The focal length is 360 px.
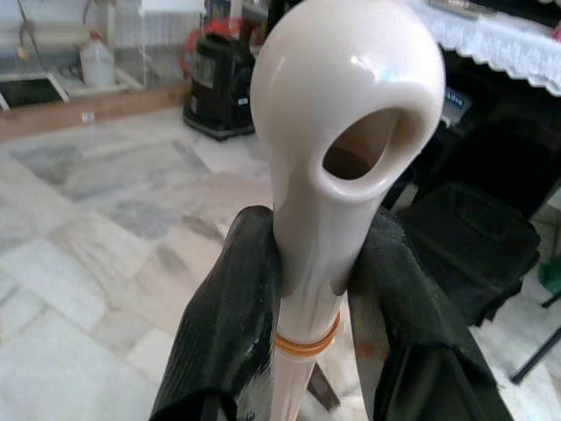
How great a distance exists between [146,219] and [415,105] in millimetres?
1190

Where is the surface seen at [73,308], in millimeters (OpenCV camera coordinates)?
(-546, 242, 892)

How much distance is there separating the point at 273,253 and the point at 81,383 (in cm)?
93.1

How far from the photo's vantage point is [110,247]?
1.038 metres

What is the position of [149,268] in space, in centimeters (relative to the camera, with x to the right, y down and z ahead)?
(-39.8, 16.1, 101.7)

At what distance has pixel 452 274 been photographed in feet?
3.347

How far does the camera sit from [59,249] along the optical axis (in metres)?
0.996

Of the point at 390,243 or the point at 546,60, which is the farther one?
the point at 546,60

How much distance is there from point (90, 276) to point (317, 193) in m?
1.063

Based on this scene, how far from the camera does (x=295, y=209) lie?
0.224 ft

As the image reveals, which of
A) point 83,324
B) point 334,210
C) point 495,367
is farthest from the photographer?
point 495,367

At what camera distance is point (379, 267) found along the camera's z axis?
0.242 feet

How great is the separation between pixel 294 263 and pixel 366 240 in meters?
0.018

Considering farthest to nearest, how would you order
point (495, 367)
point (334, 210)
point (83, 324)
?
point (495, 367)
point (83, 324)
point (334, 210)

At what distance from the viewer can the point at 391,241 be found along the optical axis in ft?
0.261

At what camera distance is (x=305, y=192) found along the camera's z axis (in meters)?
0.064

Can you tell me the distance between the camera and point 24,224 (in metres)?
1.029

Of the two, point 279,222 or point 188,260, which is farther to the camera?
point 188,260

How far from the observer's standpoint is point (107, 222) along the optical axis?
1.103 m

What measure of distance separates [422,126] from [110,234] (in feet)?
3.805

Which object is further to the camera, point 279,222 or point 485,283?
point 485,283

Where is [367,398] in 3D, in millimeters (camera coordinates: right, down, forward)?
(16, 38, 73)
